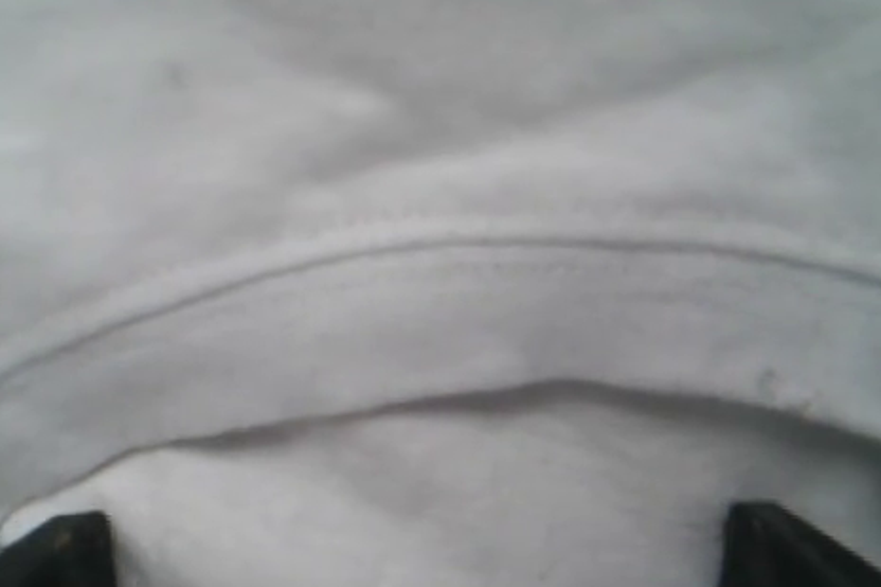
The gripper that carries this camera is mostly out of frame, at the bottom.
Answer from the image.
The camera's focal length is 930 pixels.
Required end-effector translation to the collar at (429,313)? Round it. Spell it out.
Zero centimetres to the right, four centimetres up, zero centimetres back.
